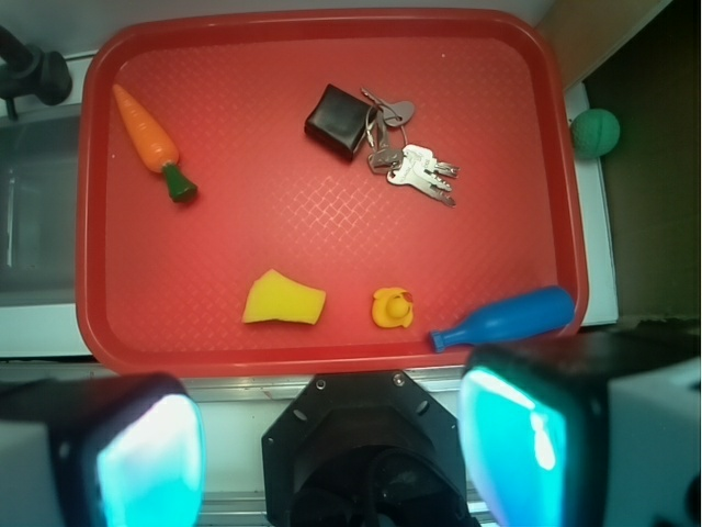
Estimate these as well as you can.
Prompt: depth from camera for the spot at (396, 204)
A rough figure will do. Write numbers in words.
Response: thirty-one centimetres

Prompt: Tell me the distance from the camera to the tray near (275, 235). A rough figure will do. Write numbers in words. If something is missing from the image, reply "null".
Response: thirty-one centimetres

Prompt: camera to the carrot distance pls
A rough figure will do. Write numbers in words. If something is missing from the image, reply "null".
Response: thirty centimetres

